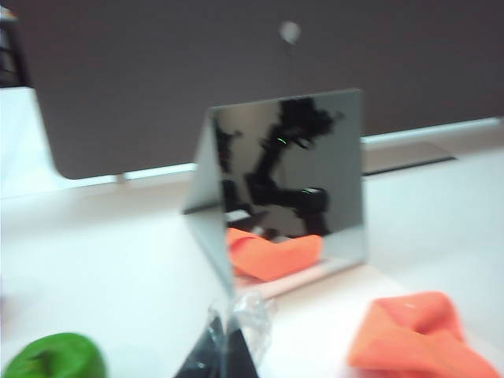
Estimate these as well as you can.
the cloth at <261, 259> lateral position vs fingertips: 10 millimetres right
the green apple alignment move from the gripper's centerline: 149 millimetres left and 172 millimetres down
forward distance from fingertips along the gripper's pointing direction to the green apple: 119 millimetres
